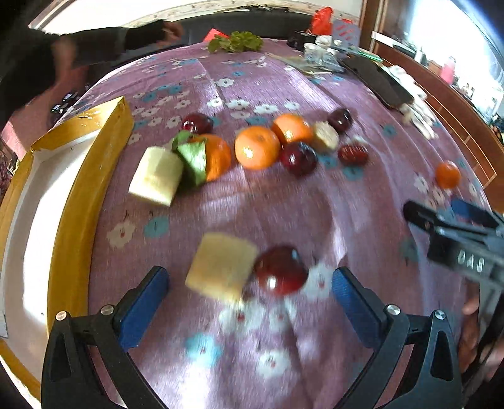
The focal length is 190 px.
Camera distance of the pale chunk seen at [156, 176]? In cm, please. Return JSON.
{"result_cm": 10.6}

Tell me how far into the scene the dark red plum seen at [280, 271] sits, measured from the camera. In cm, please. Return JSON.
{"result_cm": 9.2}

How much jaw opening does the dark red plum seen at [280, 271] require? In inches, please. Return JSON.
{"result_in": 1.0}

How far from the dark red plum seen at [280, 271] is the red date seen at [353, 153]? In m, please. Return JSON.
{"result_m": 0.120}

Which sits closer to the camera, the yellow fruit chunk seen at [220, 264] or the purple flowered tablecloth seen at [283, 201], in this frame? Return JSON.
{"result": "yellow fruit chunk"}

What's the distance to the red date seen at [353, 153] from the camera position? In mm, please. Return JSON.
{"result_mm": 145}

